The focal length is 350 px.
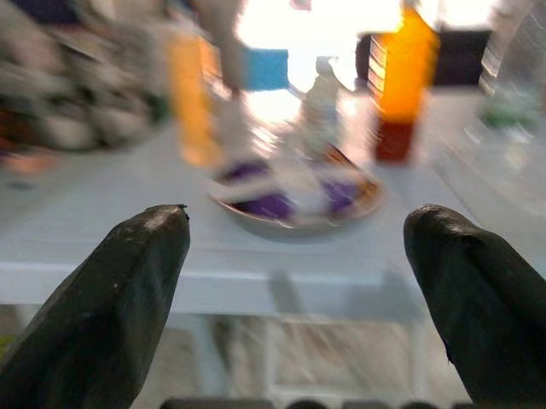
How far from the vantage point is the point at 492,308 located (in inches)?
2.52

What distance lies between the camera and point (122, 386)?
0.06 m

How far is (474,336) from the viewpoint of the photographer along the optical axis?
0.228ft

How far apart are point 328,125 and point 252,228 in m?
0.20

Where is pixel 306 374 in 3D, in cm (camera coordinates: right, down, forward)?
(8.0, 46.4, 94.3)

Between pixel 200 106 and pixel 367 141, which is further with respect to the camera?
pixel 367 141

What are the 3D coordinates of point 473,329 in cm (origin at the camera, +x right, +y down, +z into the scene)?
(4.0, 2.5, 7.0)

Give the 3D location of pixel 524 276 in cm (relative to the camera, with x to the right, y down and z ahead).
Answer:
(4.5, 1.3, 6.4)

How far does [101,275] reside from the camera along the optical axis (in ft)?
0.20

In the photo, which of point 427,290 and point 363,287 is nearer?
point 427,290

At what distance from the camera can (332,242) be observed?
0.30m

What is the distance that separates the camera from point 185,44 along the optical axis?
39.5 centimetres

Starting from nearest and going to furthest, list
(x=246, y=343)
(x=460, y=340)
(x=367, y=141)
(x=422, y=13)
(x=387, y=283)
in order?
(x=460, y=340), (x=387, y=283), (x=422, y=13), (x=367, y=141), (x=246, y=343)

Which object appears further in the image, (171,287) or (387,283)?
(387,283)

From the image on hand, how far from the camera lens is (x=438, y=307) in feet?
0.27

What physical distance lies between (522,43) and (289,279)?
384mm

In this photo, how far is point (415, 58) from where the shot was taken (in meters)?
0.40

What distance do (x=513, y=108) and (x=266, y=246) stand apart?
0.35 m

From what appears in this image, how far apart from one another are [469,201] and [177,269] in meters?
0.34

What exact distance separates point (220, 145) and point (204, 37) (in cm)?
13.1

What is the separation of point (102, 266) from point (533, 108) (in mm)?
502

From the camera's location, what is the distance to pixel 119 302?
6.0 centimetres

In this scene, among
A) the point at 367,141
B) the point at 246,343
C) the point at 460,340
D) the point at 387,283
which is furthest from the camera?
the point at 246,343
